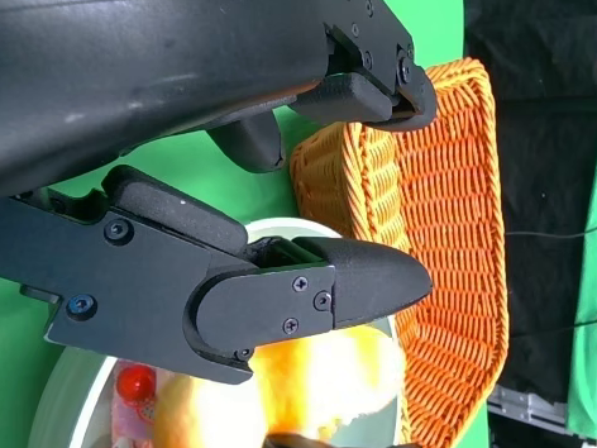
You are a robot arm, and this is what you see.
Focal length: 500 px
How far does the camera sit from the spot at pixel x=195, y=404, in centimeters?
Maybe 17.2 cm.
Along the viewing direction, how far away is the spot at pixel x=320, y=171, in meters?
It's about 0.324 m away.
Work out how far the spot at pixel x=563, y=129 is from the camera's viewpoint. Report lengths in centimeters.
Roughly 78.3 cm from the viewpoint.
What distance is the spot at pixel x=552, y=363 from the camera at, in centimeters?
The depth is 94.9 cm.
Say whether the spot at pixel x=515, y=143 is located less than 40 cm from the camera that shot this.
No.
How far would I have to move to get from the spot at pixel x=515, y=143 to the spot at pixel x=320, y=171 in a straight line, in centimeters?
The distance is about 64.2 cm.
